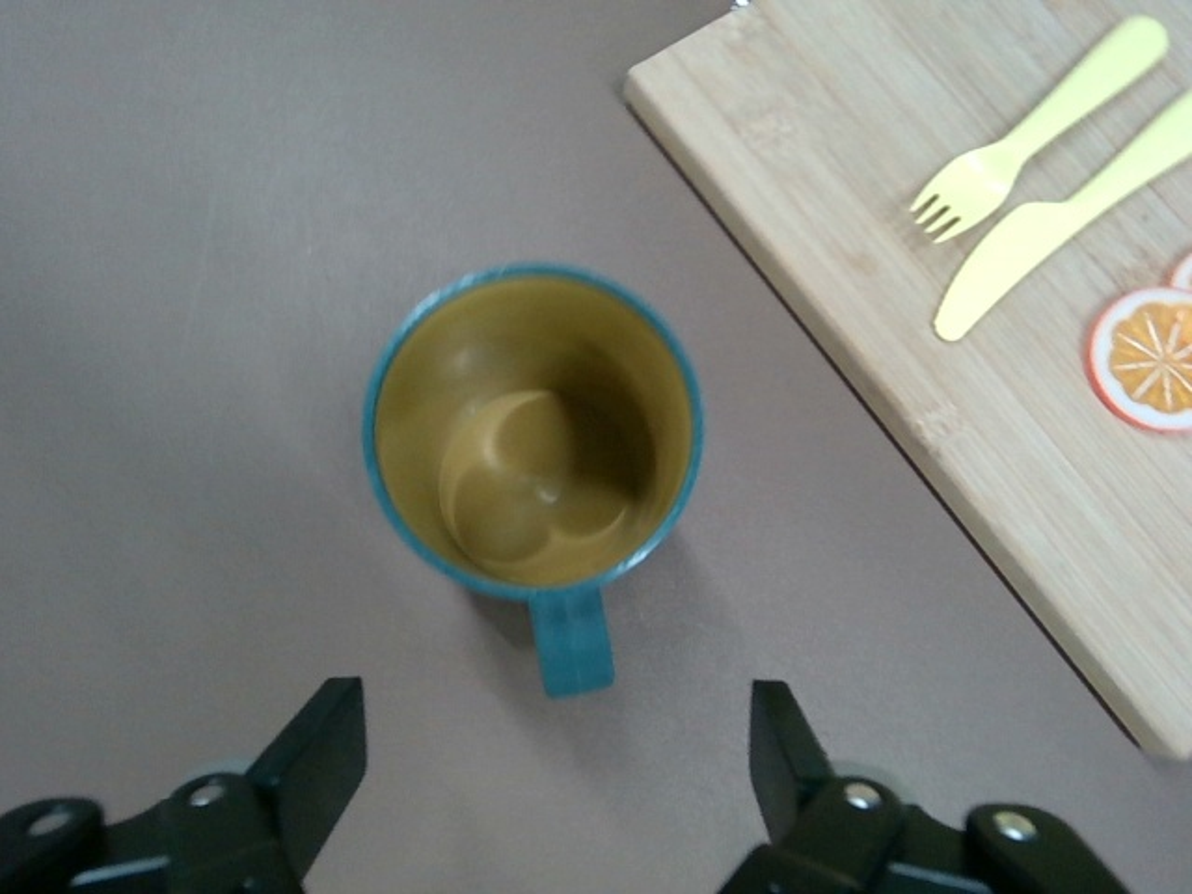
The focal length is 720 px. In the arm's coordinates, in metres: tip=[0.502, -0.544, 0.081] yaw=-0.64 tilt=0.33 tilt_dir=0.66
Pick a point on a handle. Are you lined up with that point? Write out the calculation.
Handle: pixel (572, 643)
Spot straight below the gripper: (550, 692)
Gap right in the image: about 0.005 m
Gap up in the image: about 0.019 m
Image right, in the arm's axes = (cos(yaw), sin(yaw)) = (cos(-0.64), sin(-0.64)) = (0.802, -0.597)
Image up, in the arm's axes = (-sin(yaw), cos(yaw)) = (0.597, 0.802)
Move = gap right * image right + gap up * image up = 0.005 * (0.802, -0.597) + 0.019 * (0.597, 0.802) = (0.015, 0.012) m
Target = tip + move = (0.502, -0.544) + (0.015, 0.012) = (0.517, -0.532) m
Length of the move = sqrt(0.015^2 + 0.012^2) = 0.019 m
Lined up (within 0.02 m)? 0.019 < 0.02, so yes
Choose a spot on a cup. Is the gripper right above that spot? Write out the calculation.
Cup: pixel (535, 418)
Spot straight below the gripper: (550, 692)
Gap right in the image: about -0.005 m
Gap up in the image: about 0.099 m
Image right, in the arm's axes = (cos(yaw), sin(yaw)) = (cos(-0.64), sin(-0.64)) = (0.802, -0.597)
Image up, in the arm's axes = (-sin(yaw), cos(yaw)) = (0.597, 0.802)
Move = gap right * image right + gap up * image up = -0.005 * (0.802, -0.597) + 0.099 * (0.597, 0.802) = (0.055, 0.082) m
Target = tip + move = (0.502, -0.544) + (0.055, 0.082) = (0.557, -0.462) m
Length of the move = sqrt(0.055^2 + 0.082^2) = 0.099 m
Lined up (within 0.02 m)? 0.099 >= 0.02, so no
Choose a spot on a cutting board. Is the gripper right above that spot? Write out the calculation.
Cutting board: pixel (809, 116)
Spot straight below the gripper: (550, 692)
Gap right in the image: about 0.106 m
Gap up in the image: about 0.222 m
Image right, in the arm's axes = (cos(yaw), sin(yaw)) = (cos(-0.64), sin(-0.64)) = (0.802, -0.597)
Image up, in the arm's axes = (-sin(yaw), cos(yaw)) = (0.597, 0.802)
Move = gap right * image right + gap up * image up = 0.106 * (0.802, -0.597) + 0.222 * (0.597, 0.802) = (0.218, 0.115) m
Target = tip + move = (0.502, -0.544) + (0.218, 0.115) = (0.720, -0.429) m
Length of the move = sqrt(0.218^2 + 0.115^2) = 0.246 m
Lined up (within 0.02 m)? 0.246 >= 0.02, so no
